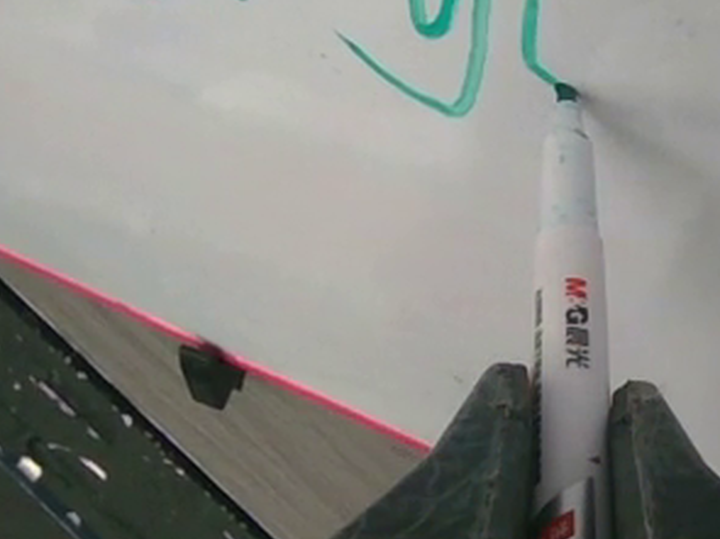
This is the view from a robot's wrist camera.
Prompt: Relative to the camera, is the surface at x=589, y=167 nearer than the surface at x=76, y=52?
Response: yes

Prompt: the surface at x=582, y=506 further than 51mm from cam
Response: yes

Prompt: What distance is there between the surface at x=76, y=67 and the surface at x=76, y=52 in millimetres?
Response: 7mm

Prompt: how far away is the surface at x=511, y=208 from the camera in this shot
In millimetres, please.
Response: 219mm

